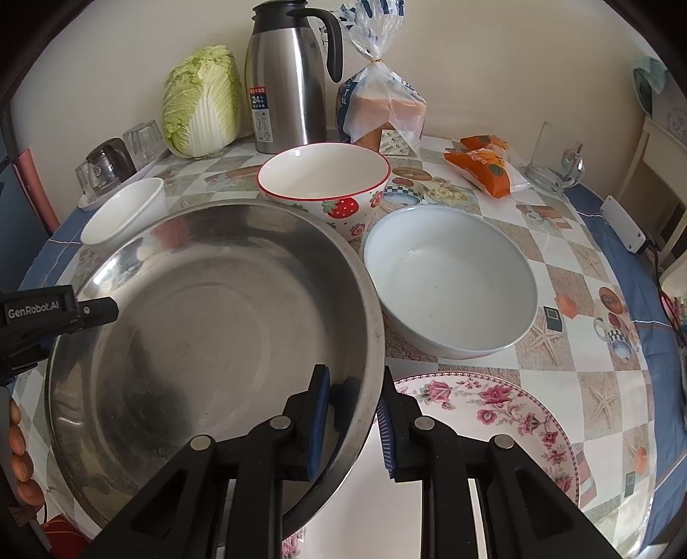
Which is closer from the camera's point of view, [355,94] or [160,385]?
[160,385]

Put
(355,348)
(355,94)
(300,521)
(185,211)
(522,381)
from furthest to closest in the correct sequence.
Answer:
(355,94) → (185,211) → (522,381) → (355,348) → (300,521)

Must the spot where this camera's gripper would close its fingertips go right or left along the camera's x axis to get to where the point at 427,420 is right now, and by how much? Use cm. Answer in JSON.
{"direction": "right", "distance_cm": 2.4}

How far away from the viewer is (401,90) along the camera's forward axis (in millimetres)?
270

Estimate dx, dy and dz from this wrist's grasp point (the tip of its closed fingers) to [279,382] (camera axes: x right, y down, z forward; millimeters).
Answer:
(-38, 6, 6)

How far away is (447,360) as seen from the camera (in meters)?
0.170

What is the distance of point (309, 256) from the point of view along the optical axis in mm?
169

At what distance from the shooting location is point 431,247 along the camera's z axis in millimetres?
188

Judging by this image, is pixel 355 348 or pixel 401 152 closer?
pixel 355 348

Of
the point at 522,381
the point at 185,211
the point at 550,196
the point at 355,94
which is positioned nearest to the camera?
the point at 522,381

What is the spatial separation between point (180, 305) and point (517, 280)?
0.777ft

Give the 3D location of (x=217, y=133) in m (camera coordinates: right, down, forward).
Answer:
(-0.219, -0.285, 0.335)

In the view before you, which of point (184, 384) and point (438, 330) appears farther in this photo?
point (438, 330)

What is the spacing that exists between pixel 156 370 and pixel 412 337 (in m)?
0.159

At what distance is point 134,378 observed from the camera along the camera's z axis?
129mm

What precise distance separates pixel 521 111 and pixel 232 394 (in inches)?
24.36

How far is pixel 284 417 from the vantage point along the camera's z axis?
3.12 inches

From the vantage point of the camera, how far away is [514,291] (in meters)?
0.151

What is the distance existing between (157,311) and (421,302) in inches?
7.71

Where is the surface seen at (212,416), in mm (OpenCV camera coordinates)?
(-75, 63, 122)

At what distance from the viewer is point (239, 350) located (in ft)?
0.481

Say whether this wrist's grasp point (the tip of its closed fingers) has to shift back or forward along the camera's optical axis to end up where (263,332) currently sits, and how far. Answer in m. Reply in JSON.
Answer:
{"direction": "forward", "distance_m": 0.024}

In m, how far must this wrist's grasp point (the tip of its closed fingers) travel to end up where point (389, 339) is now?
0.058

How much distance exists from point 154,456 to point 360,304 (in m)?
0.152

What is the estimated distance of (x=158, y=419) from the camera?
0.384 feet

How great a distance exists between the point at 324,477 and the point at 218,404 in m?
0.081

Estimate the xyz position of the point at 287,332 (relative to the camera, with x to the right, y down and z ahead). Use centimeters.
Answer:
(-3.6, 1.7, 15.3)
